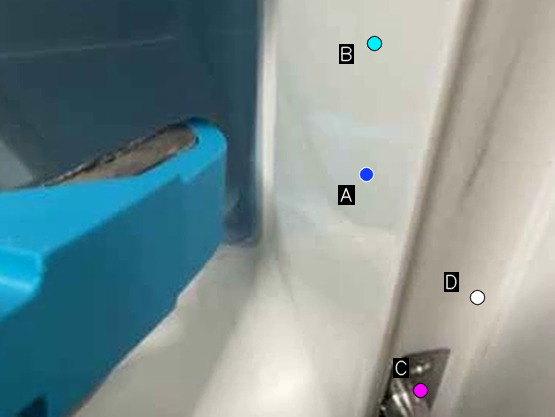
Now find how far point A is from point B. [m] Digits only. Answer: 0.022
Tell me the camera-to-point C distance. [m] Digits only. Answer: 0.127
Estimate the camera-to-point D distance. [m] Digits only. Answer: 0.108
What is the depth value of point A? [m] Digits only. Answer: 0.112
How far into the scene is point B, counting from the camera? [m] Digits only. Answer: 0.100
